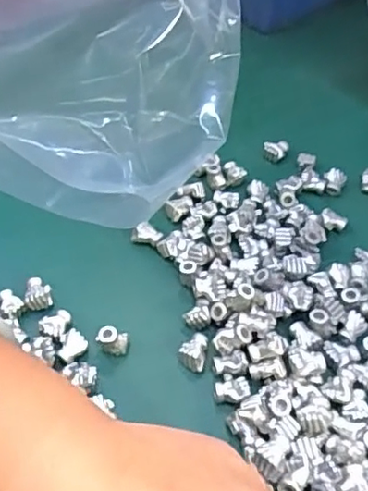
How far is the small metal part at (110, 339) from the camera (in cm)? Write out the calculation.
Edges: (95, 341), (128, 341)
Physical size ≈ 1.7 cm
Apparent size = 128 - 95 = 33 px
Focal length ≈ 580 px
Depth = focal length · physical size / apparent size = 580 · 1.7 / 33 = 29.9 cm
